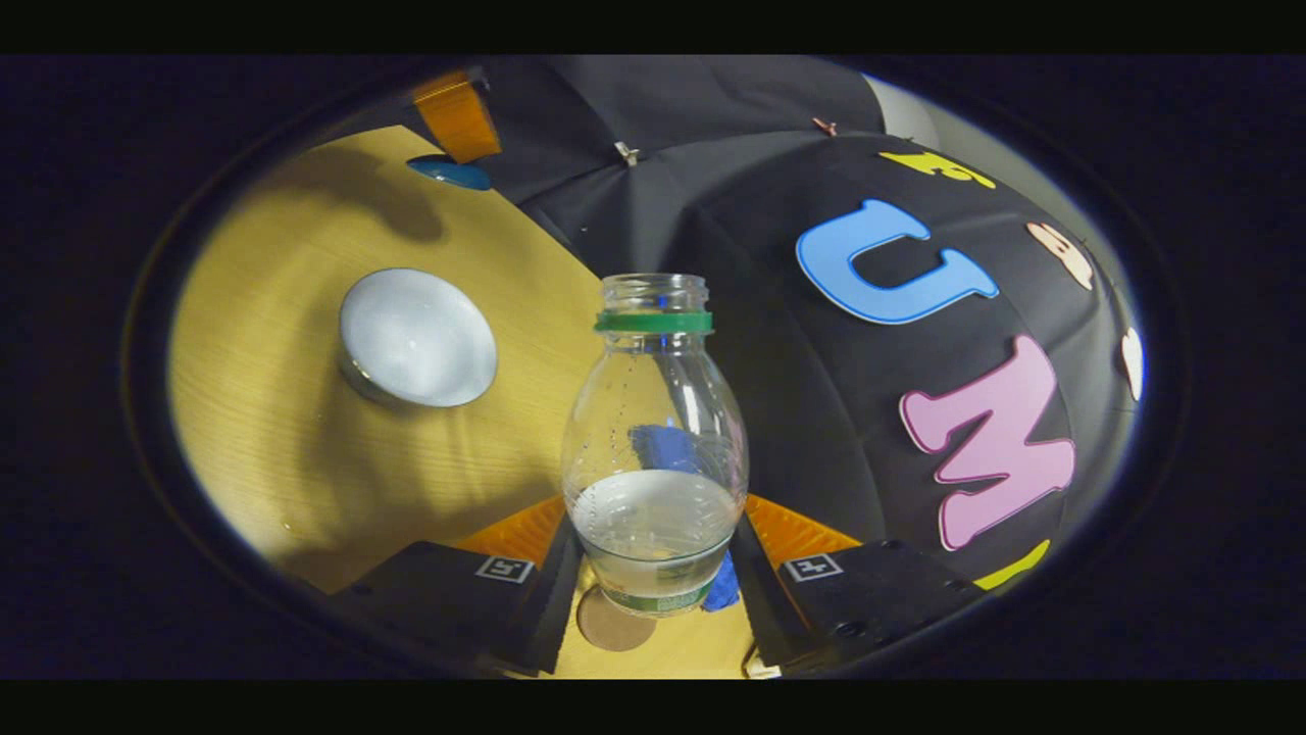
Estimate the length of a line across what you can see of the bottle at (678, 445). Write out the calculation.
True size ≈ 5.8 cm
Opposite edges: (563, 445), (746, 445)
Apparent size = 746 − 563 = 183 px
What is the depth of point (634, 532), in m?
0.10
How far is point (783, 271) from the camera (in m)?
0.58
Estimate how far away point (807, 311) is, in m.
0.57
